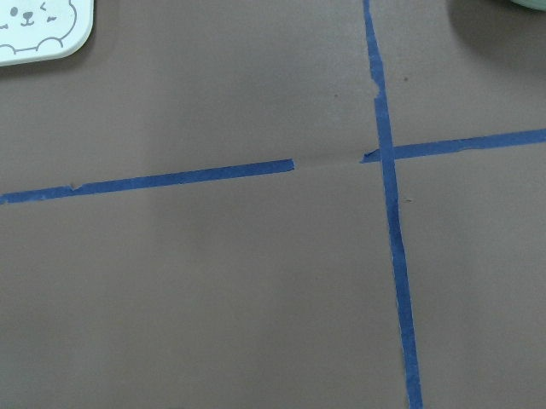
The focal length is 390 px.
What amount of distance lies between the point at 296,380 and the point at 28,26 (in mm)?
396

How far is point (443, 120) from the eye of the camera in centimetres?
30.1

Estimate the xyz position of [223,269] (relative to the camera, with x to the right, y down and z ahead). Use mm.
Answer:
(-40, 53, 315)

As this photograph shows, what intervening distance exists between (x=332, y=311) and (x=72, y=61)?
317mm

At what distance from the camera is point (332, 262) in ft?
0.991

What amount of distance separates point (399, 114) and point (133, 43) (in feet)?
0.785

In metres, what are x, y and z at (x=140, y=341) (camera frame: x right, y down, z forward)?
(-0.108, 0.112, 0.319)

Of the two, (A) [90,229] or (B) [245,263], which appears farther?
(A) [90,229]

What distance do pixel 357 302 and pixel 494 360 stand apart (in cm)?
10.1

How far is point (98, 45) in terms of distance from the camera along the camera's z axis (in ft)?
1.174

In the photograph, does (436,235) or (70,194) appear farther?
(70,194)

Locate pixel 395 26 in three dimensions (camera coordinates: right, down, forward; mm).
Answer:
(97, -142, 316)

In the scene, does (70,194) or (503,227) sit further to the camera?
(70,194)

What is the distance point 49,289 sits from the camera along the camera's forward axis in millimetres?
337

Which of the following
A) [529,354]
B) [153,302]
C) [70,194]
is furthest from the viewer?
[70,194]

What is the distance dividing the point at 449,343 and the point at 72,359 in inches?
11.71

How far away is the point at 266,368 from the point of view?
301 mm

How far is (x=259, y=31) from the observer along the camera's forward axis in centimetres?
33.4

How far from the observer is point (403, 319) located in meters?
0.289

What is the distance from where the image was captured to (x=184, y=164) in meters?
0.331

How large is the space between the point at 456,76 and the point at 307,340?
23.2 centimetres

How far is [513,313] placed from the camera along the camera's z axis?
0.278 m

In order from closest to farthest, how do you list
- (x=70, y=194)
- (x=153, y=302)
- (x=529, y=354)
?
(x=529, y=354)
(x=153, y=302)
(x=70, y=194)
